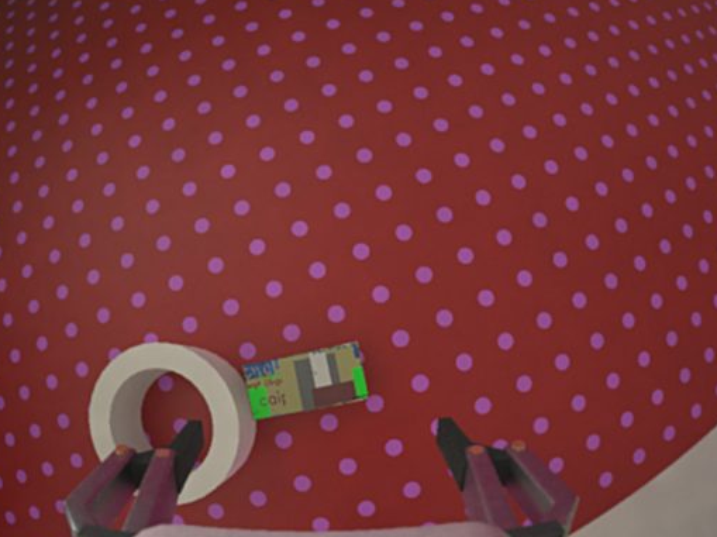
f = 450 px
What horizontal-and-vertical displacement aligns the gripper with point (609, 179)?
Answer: right: 24.7 cm, up: 11.6 cm
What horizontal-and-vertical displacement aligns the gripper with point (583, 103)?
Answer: right: 24.0 cm, up: 18.6 cm
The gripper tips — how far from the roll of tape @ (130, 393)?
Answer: 19.3 cm
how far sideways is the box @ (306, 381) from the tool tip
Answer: left: 0.8 cm
